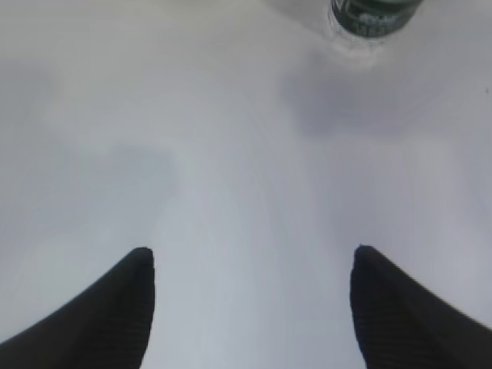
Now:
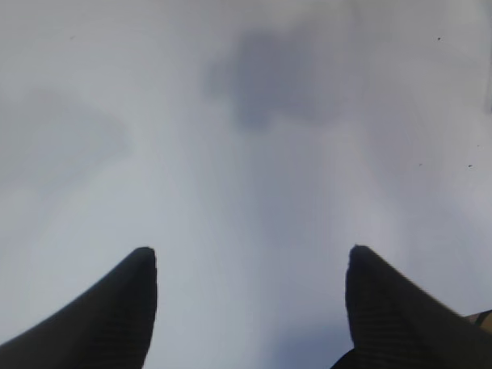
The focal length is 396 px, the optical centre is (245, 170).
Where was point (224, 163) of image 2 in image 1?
[286, 237]
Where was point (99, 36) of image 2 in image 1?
[174, 137]
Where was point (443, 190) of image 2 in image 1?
out of view
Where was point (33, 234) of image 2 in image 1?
hidden
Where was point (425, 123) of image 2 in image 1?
[489, 185]
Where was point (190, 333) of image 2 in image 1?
out of view
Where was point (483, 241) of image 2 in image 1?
out of view
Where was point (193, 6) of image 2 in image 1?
[249, 102]
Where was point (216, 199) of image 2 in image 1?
[280, 271]
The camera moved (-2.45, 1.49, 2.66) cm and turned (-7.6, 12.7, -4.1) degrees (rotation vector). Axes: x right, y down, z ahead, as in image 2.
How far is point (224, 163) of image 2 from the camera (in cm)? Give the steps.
Match in image 1: (286, 237)
Lens distortion: small
Without the rotation = (286, 237) rotated by (7.6, -12.7, 4.1) degrees = (195, 183)
Shift in x = 195 − 224 = -29 px
Pixels from centre = 195 − 245 = -50 px
Depth = (focal length × move right − pixels from centre × move ahead) ÷ shift = (396 × (-2.45) − (-50) × 2.66) ÷ (-29) = (-970.2 − (-133)) ÷ (-29) = -837.2 ÷ (-29) = 28.9 cm
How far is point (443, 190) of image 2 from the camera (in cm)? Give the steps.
Match in image 1: out of view, so can't triangulate
Estimated depth ≈ 30.7 cm
